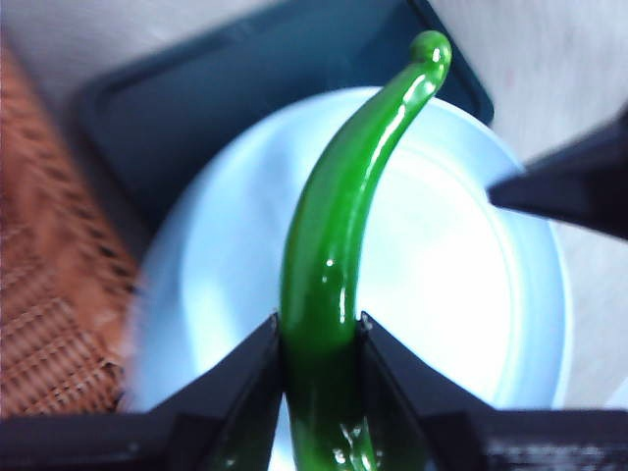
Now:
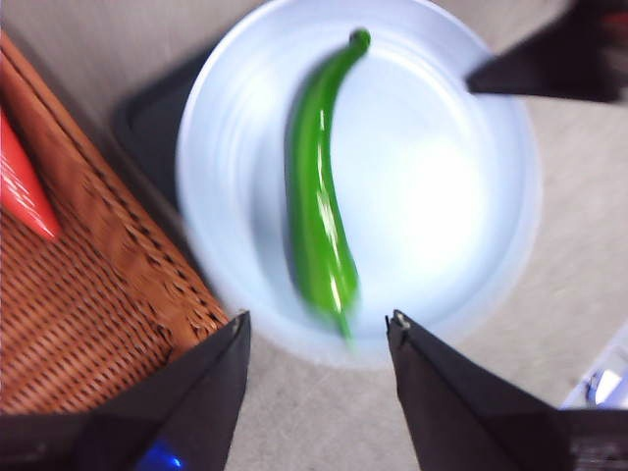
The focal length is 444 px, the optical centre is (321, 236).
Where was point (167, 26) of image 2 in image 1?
[159, 8]
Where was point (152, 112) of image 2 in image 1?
[128, 103]
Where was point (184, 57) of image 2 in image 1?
[175, 46]
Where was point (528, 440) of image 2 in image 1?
on the gripper
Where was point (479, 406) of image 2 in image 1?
on the gripper
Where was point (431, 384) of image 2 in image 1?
on the gripper
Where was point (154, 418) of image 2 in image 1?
on the gripper
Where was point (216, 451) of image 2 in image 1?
on the gripper
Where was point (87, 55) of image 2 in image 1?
[59, 23]
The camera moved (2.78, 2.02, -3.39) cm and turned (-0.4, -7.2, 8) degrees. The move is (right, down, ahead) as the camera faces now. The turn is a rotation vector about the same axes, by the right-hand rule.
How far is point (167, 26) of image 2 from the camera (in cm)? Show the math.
In image 1: (159, 8)
Lens distortion: small
Without the rotation = (159, 8) rotated by (0.4, 7.2, -8) degrees = (190, 34)
Shift in x = 190 − 167 = 23 px
Pixels from centre = 190 − 321 = -131 px
Depth = (focal length × move right − pixels from centre × move ahead) ÷ shift = (444 × 2.78 − (-131) × (-3.39)) ÷ 23 = (1234.32 − 444.09) ÷ 23 = 790.23 ÷ 23 = 34.4 cm
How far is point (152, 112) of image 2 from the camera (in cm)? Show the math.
In image 1: (128, 103)
Lens distortion: small
Without the rotation = (128, 103) rotated by (0.4, 7.2, -8) degrees = (175, 129)
Shift in x = 175 − 152 = 23 px
Pixels from centre = 175 − 321 = -146 px
Depth = (focal length × move right − pixels from centre × move ahead) ÷ shift = (444 × 2.78 − (-146) × (-3.39)) ÷ 23 = (1234.32 − 494.94) ÷ 23 = 739.38 ÷ 23 = 32.1 cm
